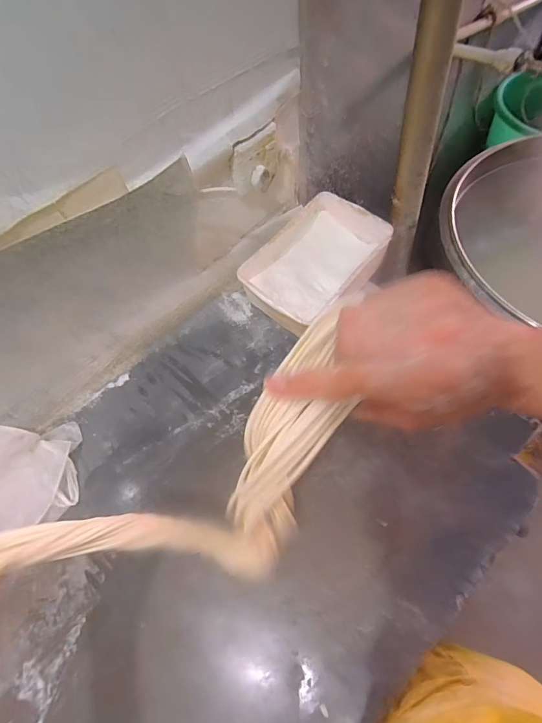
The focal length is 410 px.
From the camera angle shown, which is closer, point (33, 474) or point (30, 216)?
point (30, 216)

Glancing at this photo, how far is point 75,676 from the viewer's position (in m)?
0.546

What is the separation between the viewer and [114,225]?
0.512 metres

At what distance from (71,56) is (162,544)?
0.555 m

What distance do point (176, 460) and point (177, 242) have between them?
358mm

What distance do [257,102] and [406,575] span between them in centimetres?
73.5

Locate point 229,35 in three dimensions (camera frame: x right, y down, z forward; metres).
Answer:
(-0.056, -0.439, 0.547)

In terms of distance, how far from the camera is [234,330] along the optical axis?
0.796 meters

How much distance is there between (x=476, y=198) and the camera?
1059 millimetres

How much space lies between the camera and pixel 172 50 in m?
0.529

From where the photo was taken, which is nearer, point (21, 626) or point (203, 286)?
point (21, 626)

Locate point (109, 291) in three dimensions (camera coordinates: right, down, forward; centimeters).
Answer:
(-25.0, -10.9, 62.9)

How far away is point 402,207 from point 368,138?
0.215 metres

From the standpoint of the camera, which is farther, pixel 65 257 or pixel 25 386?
pixel 25 386

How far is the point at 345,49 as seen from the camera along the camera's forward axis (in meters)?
0.689

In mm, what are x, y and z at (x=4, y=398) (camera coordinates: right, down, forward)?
(-415, 58, 633)

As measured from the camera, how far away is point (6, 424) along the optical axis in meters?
0.654

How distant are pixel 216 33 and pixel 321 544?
0.729m

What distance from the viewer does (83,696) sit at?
53.1cm

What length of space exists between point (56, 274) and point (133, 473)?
1.126 ft

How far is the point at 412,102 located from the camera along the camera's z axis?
676mm

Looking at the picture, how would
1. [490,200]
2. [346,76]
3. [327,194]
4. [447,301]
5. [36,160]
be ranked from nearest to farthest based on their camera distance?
[447,301] → [36,160] → [346,76] → [327,194] → [490,200]

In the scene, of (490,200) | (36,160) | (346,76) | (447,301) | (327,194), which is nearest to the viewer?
(447,301)
